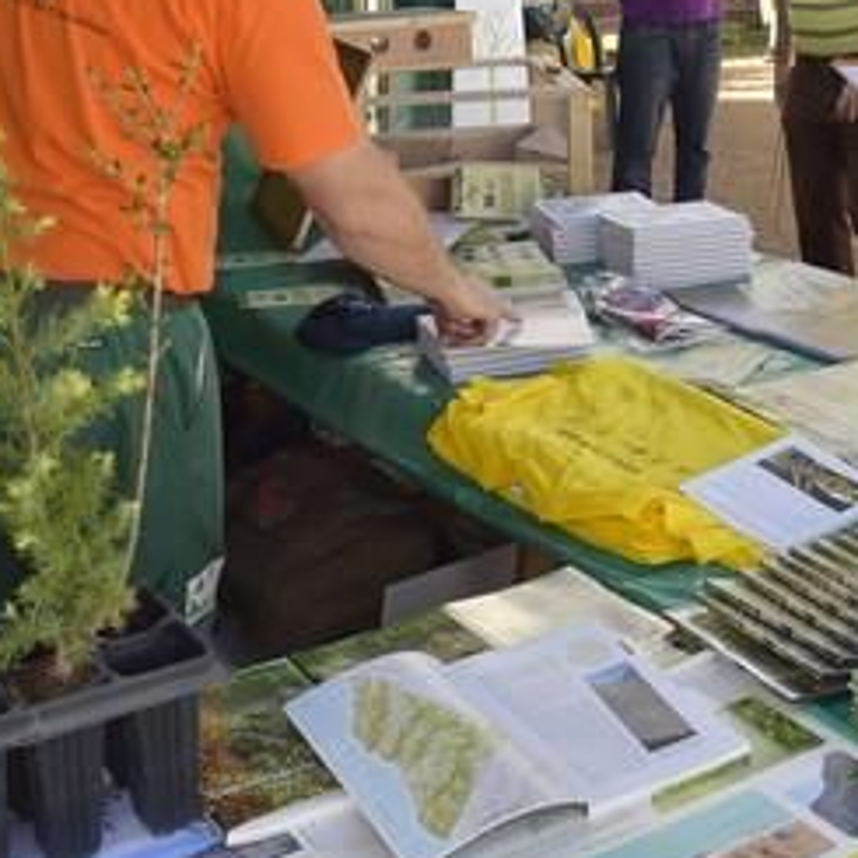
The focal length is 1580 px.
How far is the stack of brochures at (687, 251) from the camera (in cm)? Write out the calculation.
Endpoints: (600, 245), (753, 245)
True size: about 25.1 cm
Size in pixels = 753 - 600 = 153 px
Distance from the camera = focal length * true size / size in pixels = 1580 * 25.1 / 153 = 259.2 cm
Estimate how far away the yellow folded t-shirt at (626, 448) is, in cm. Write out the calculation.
Endpoints: (444, 403), (760, 550)
True size: about 39.0 cm
Size in pixels = sqrt((760 - 444)^2 + (550 - 403)^2) = 349 px
Distance from the camera = focal length * true size / size in pixels = 1580 * 39.0 / 349 = 176.6 cm
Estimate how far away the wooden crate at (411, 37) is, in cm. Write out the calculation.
Endpoints: (335, 36), (474, 29)
True size: about 28.8 cm
Size in pixels = sqrt((474 - 335)^2 + (36 - 29)^2) = 139 px
Distance from the camera = focal length * true size / size in pixels = 1580 * 28.8 / 139 = 327.4 cm
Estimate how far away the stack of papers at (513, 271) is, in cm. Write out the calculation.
Endpoints: (454, 251), (571, 292)
True size: about 18.7 cm
Size in pixels = sqrt((571 - 454)^2 + (292 - 251)^2) = 124 px
Distance from the camera = focal length * true size / size in pixels = 1580 * 18.7 / 124 = 238.3 cm
